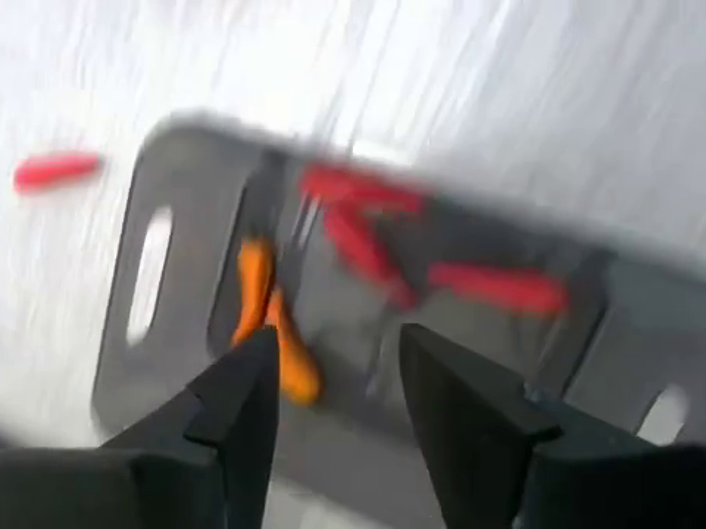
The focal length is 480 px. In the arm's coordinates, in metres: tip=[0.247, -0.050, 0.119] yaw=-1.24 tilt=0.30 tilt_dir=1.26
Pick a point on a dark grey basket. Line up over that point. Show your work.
Dark grey basket: pixel (147, 279)
Where the gripper would land: (376, 269)
Error right in the picture ≈ -0.125 m
Error up in the picture ≈ -0.012 m
Picture right, in the arm's axes = (cos(yaw), sin(yaw)) = (cos(-1.24), sin(-1.24)) = (0.325, -0.946)
Picture up, in the arm's axes = (-sin(yaw), cos(yaw)) = (0.946, 0.325)
Move = error right × picture right + error up × picture up = -0.125 × (0.325, -0.946) + (-0.012) × (0.946, 0.325) = (-0.052, 0.114) m
New position = tip + move = (0.247, -0.050) + (-0.052, 0.114) = (0.195, 0.064) m
Length of the move = √((-0.052)² + 0.114²) = 0.125 m
Lined up to begin with (within 0.02 m)? 0.125 ≥ 0.02, so no
